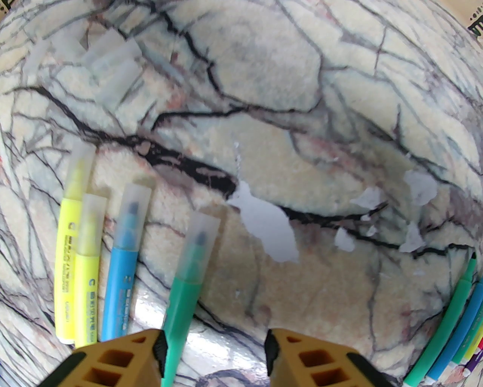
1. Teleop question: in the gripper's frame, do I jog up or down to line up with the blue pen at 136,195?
up
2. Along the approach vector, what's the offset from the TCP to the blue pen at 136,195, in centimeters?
6.1 cm
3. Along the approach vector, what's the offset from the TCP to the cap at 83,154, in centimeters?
7.8 cm
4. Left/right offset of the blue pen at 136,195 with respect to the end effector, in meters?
left 0.046 m
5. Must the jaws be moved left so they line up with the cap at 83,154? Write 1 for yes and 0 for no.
1
